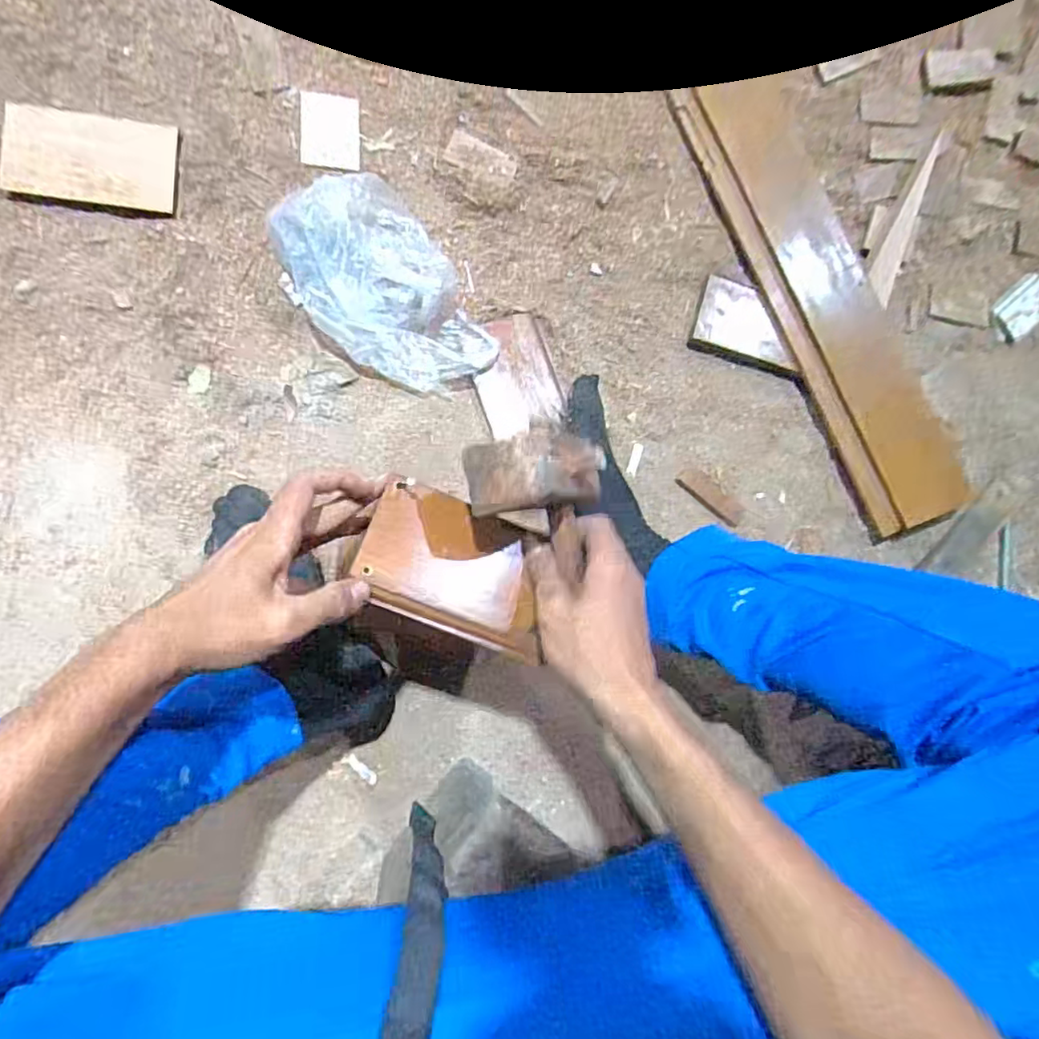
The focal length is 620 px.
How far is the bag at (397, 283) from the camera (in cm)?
58.7
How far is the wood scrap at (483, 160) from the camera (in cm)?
65.5
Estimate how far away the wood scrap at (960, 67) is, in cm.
73.4
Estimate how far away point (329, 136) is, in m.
0.636
